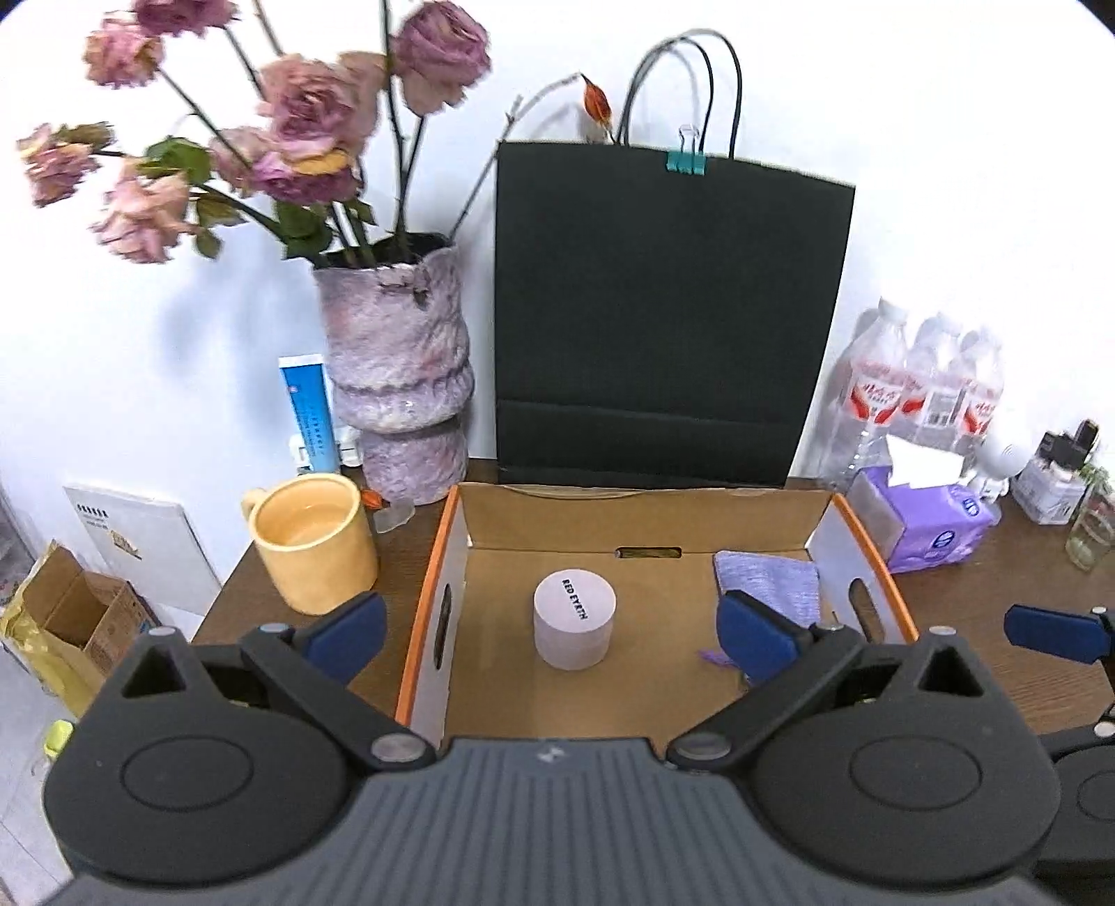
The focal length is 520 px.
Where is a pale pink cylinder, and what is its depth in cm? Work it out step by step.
Position in the image: (573, 619)
Endpoints: (533, 620), (614, 620)
Span in pixels = 614 - 533 = 81 px
Real span ≈ 5.3 cm
Depth = focal length · real span / span in pixels = 520 · 5.3 / 81 = 34.0 cm
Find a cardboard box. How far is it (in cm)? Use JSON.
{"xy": [551, 516], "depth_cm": 42.4}
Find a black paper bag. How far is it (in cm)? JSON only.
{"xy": [670, 314], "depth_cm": 35.6}
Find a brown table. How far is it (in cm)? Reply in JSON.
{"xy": [976, 628], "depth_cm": 35.6}
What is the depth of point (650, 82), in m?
0.348
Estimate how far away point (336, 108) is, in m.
0.213
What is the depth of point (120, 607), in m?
0.850
